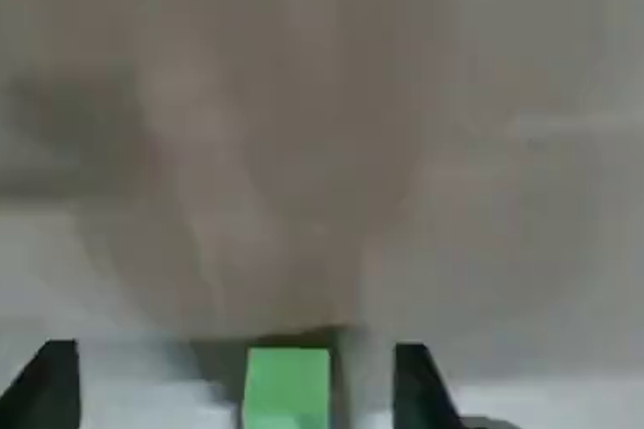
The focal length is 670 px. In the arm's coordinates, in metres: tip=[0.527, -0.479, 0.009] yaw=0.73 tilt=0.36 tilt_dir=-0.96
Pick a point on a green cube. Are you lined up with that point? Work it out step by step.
Green cube: at (286, 405)
Where the gripper would land: (239, 364)
Offset right in the picture: about 0.011 m
Offset up in the picture: about -0.001 m
Picture right, in the arm's axes = (cos(yaw), sin(yaw)) = (cos(0.73), sin(0.73)) = (0.745, 0.667)
Picture up, in the arm's axes = (-sin(yaw), cos(yaw)) = (-0.667, 0.745)
Move = offset right * picture right + offset up * picture up = 0.011 * (0.745, 0.667) + (-0.001) * (-0.667, 0.745) = (0.009, 0.007) m
New position = tip + move = (0.527, -0.479) + (0.009, 0.007) = (0.536, -0.472) m
Distance to move = sqrt(0.009^2 + 0.007^2) = 0.011 m
Lined up (within 0.02 m)? 0.011 < 0.02, so yes
